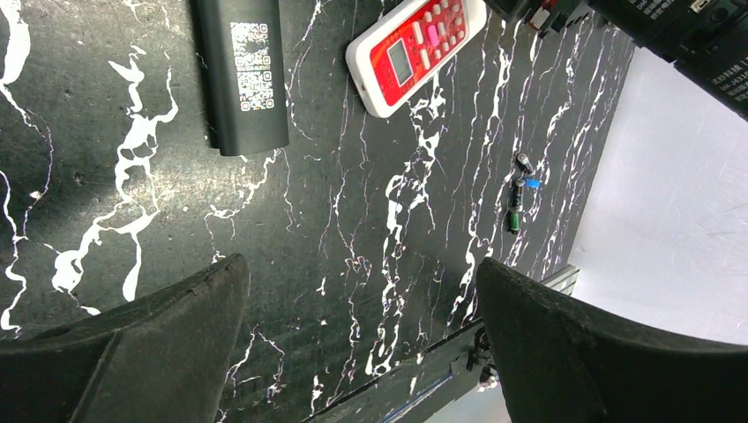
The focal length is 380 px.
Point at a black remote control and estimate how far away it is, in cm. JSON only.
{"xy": [240, 22], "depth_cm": 17.6}
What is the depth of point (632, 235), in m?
0.712
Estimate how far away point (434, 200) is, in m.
0.358
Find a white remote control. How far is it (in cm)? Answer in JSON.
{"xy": [403, 48], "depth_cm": 24.8}
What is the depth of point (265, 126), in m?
0.201
